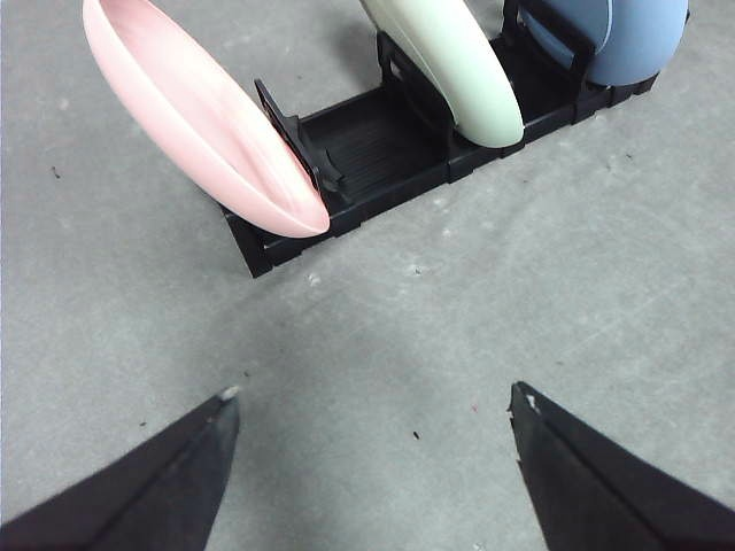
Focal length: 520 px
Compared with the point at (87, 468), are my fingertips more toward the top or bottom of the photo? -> Top
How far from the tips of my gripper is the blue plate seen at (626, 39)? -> Roughly 0.381 m
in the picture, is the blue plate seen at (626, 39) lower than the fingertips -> No
